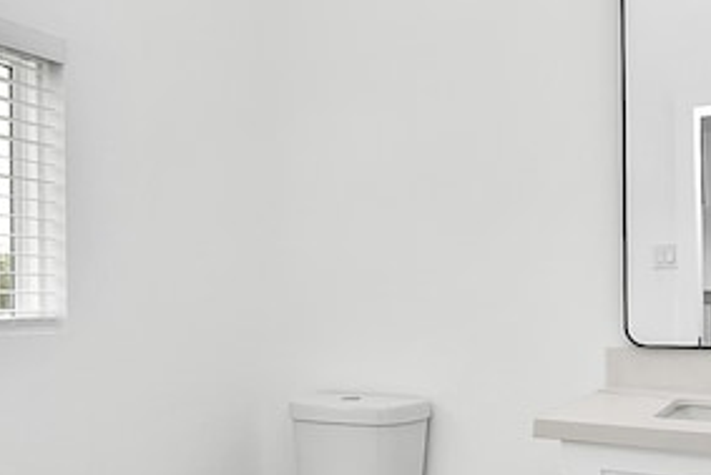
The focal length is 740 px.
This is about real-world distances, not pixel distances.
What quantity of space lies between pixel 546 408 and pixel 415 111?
91cm

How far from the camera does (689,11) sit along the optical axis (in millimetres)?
1738

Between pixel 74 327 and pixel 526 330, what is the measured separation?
1.14m

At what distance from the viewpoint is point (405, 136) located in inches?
85.0

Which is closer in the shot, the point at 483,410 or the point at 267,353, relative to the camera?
the point at 483,410

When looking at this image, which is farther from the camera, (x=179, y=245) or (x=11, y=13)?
(x=179, y=245)

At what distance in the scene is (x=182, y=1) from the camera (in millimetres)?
2233

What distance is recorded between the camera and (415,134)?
84.2 inches

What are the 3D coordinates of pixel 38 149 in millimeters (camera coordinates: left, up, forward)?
(770, 208, 1920)

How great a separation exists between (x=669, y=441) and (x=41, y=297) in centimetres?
148

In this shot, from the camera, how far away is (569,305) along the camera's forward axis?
1851 mm

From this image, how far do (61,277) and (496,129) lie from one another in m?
1.17

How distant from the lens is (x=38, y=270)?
189 cm

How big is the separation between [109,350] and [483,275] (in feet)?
3.28

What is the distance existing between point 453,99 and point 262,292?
864mm

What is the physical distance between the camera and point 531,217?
6.31 feet

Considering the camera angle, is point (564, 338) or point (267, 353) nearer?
point (564, 338)

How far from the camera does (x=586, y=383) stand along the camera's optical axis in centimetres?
181

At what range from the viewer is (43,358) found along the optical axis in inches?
70.8

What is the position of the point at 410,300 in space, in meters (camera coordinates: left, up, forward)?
(-0.16, -0.18, 2.12)

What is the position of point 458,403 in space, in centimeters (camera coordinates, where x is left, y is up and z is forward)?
(-29, -46, 201)
